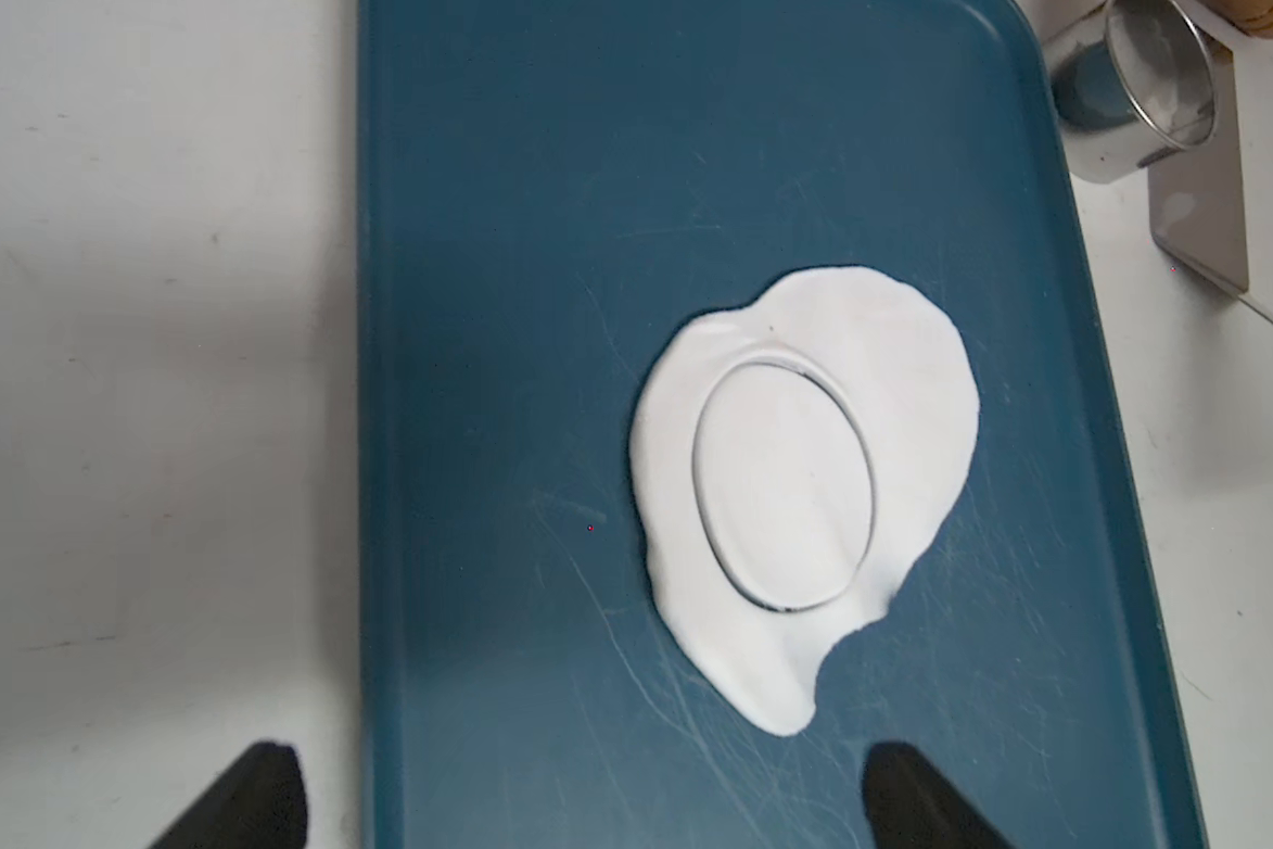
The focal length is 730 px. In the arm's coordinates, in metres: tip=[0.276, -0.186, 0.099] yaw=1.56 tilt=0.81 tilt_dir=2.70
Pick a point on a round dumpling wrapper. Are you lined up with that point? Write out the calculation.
Round dumpling wrapper: at (785, 488)
Spot straight below the gripper: (445, 679)
Offset right in the image ~ 0.095 m
Offset up in the image ~ 0.043 m
Image right, in the arm's axes = (cos(yaw), sin(yaw)) = (cos(1.56), sin(1.56)) = (0.011, 1.000)
Image up, in the arm's axes = (-sin(yaw), cos(yaw)) = (-1.000, 0.011)
Move = offset right * image right + offset up * image up = 0.095 * (0.011, 1.000) + 0.043 * (-1.000, 0.011) = (-0.042, 0.095) m
New position = tip + move = (0.276, -0.186) + (-0.042, 0.095) = (0.234, -0.091) m
Length of the move = sqrt((-0.042)**2 + 0.095**2) = 0.104 m
Lined up (within 0.02 m)? 0.104 >= 0.02, so no
